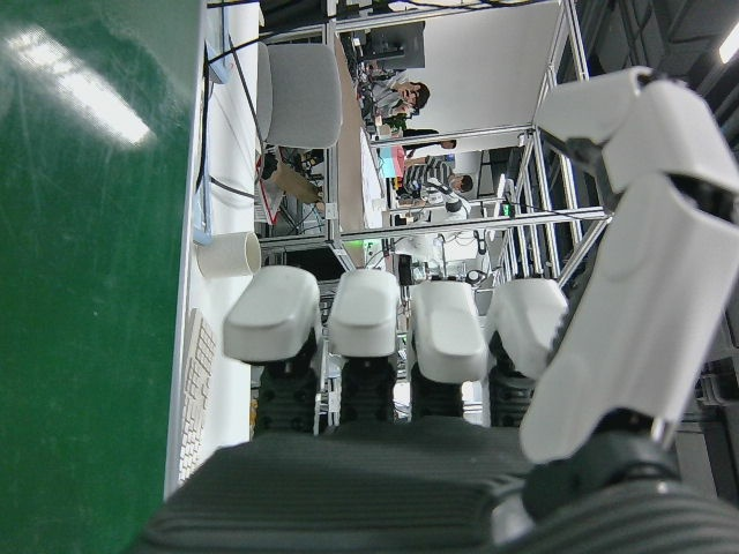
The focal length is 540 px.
Query: In this picture, how far from the camera is the surface at (261, 312)?
a: 1 inch
b: 4 inches
c: 6 inches
d: 2 inches
Result: c
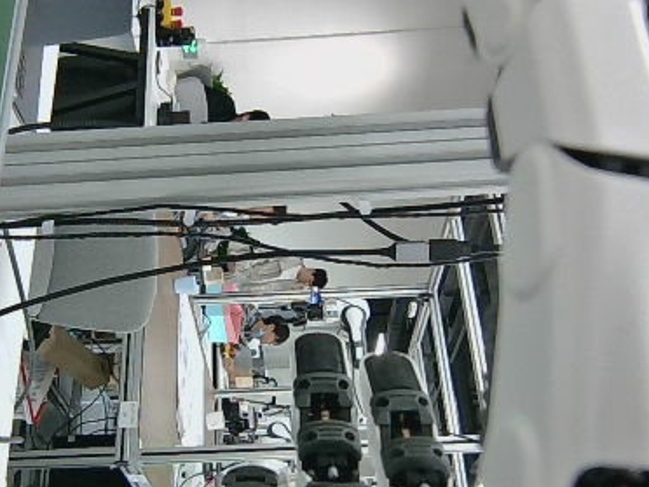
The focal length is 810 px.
Query: In this picture, how far from the camera is the surface at (363, 391)?
a: 22 inches
b: 11 inches
Result: b
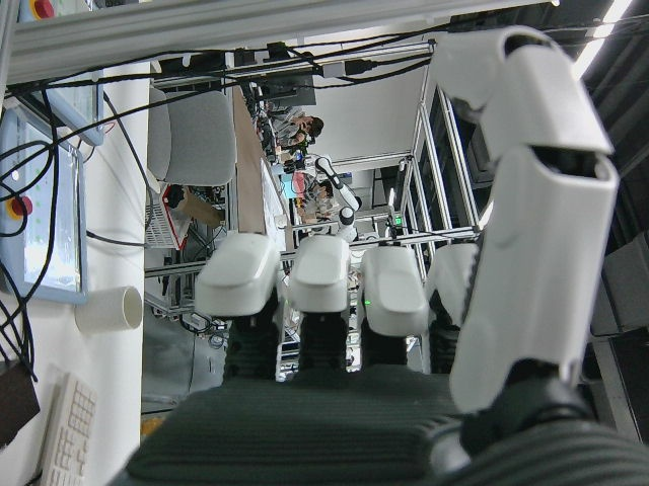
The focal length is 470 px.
Query: In this picture, how far from the camera is the surface at (67, 271)?
a: 59 inches
b: 32 inches
Result: b
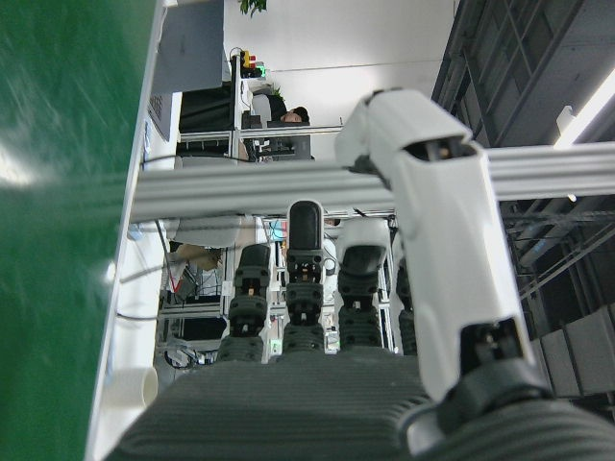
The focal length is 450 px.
Query: In this picture, how far from the camera is the surface at (456, 289)?
a: 3 inches
b: 8 inches
c: 5 inches
d: 14 inches
Result: c
